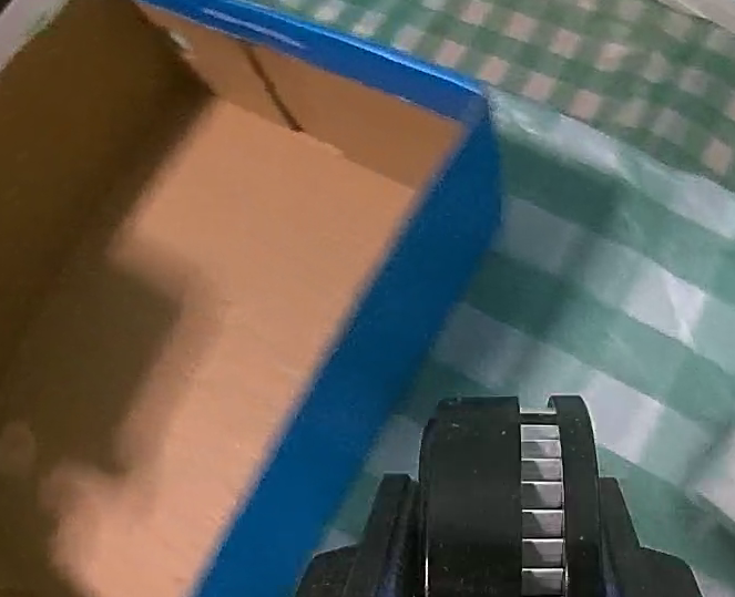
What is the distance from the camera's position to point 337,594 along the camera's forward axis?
0.084 meters

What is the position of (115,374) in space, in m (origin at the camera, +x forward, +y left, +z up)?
(0.351, 0.137, -0.039)

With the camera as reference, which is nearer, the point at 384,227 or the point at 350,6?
the point at 384,227

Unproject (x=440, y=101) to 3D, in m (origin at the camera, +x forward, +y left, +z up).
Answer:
(0.242, -0.025, 0.072)

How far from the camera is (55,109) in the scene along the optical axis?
33.1cm

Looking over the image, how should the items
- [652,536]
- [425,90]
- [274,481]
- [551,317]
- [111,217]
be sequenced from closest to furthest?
[274,481] < [425,90] < [652,536] < [551,317] < [111,217]

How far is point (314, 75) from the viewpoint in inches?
11.20

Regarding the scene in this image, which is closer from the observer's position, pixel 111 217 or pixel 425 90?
pixel 425 90

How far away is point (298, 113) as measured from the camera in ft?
1.115

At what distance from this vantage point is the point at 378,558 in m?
0.091

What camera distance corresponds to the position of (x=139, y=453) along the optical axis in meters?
0.334

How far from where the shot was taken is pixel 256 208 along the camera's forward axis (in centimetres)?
36.1

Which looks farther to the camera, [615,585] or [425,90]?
[425,90]

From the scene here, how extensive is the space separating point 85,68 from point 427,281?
0.225 m

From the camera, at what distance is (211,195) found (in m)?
0.371

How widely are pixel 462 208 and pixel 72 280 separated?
0.798ft

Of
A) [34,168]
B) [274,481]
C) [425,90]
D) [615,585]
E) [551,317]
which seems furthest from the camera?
[34,168]

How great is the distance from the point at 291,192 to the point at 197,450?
0.461 ft

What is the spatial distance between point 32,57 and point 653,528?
37.0 centimetres

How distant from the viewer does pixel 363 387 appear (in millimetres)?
258

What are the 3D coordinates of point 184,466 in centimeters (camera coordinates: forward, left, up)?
(32.5, 9.3, -8.1)

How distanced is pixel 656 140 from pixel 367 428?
1.711ft

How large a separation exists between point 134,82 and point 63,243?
0.101 metres
